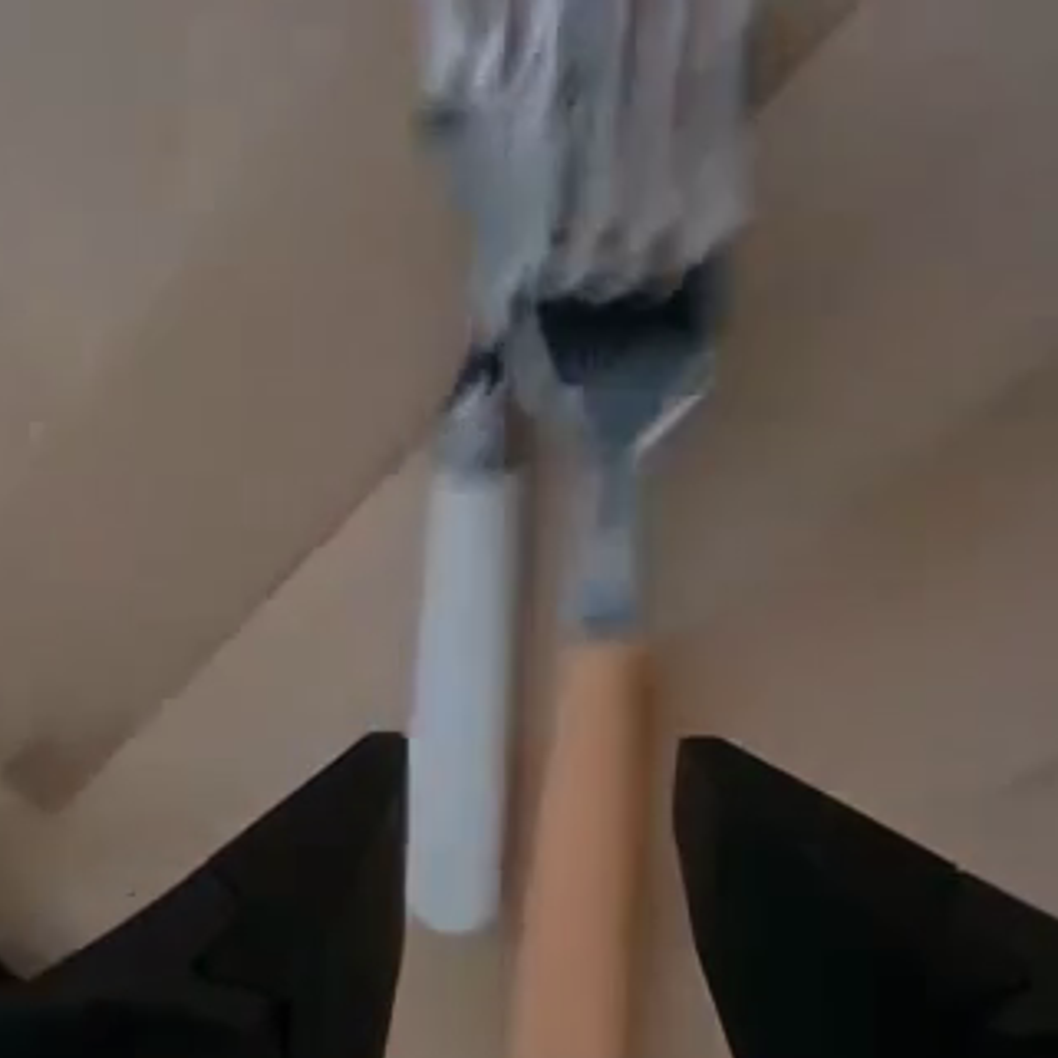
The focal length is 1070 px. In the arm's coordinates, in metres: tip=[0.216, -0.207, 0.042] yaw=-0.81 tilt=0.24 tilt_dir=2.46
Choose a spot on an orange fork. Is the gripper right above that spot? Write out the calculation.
Orange fork: pixel (591, 838)
Spot straight below the gripper: (614, 593)
Error right in the image ≈ -0.002 m
Error up in the image ≈ -0.045 m
Image right, in the arm's axes = (cos(yaw), sin(yaw)) = (cos(-0.81), sin(-0.81)) = (0.689, -0.724)
Image up, in the arm's axes = (-sin(yaw), cos(yaw)) = (0.724, 0.689)
Move = error right × image right + error up × image up = -0.002 × (0.689, -0.724) + (-0.045) × (0.724, 0.689) = (-0.034, -0.030) m
New position = tip + move = (0.216, -0.207) + (-0.034, -0.030) = (0.182, -0.237) m
Length of the move = √((-0.034)² + (-0.030)²) = 0.045 m
Lined up (within 0.02 m)? 0.045 ≥ 0.02, so no
